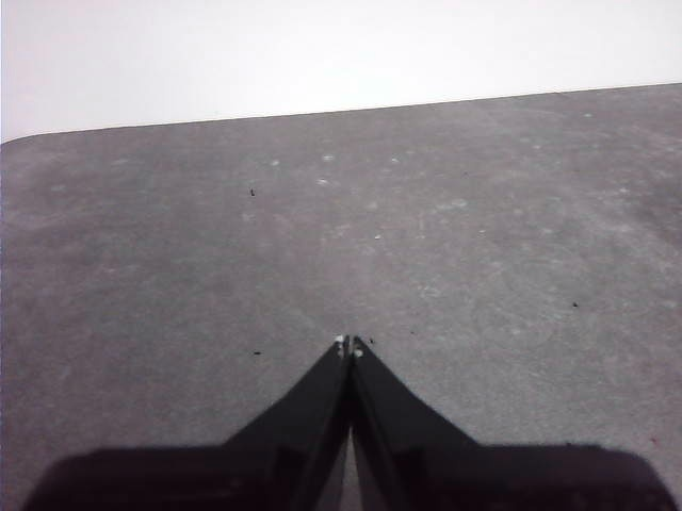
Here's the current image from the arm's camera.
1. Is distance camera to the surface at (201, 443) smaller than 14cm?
no
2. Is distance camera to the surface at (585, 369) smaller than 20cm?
no
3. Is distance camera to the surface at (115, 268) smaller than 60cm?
yes
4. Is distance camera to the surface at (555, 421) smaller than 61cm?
yes
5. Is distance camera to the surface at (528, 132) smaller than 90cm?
yes
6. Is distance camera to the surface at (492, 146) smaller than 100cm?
yes
